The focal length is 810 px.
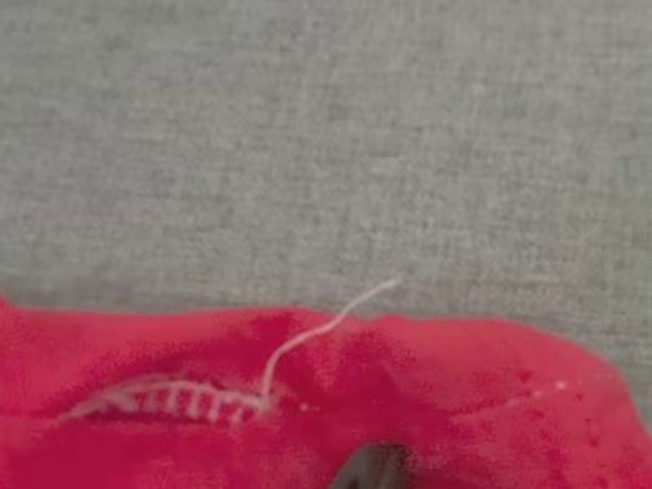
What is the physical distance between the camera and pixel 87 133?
5.75 inches

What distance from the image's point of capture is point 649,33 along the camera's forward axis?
0.428 ft

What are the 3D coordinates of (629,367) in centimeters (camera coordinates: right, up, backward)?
(4.1, -1.7, -10.4)

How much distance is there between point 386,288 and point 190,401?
0.100 ft

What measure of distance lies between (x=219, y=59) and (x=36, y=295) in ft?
0.157

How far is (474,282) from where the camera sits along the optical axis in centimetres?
11.6

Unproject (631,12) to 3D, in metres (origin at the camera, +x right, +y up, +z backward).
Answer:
(0.051, 0.040, -0.133)

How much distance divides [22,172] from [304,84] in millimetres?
46

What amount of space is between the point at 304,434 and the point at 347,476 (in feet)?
0.045

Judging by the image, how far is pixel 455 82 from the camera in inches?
5.27

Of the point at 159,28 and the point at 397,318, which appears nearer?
the point at 397,318

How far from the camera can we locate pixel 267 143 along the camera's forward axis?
136 mm

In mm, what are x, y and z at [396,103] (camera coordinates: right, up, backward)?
(12, 23, -135)

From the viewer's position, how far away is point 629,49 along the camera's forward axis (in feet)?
0.425

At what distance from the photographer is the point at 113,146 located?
0.471 ft

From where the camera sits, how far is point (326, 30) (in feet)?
0.478

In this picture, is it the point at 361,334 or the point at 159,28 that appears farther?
the point at 159,28

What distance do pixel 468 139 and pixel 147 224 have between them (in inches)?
1.99

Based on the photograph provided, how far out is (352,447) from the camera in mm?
104

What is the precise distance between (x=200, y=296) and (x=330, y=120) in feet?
0.115
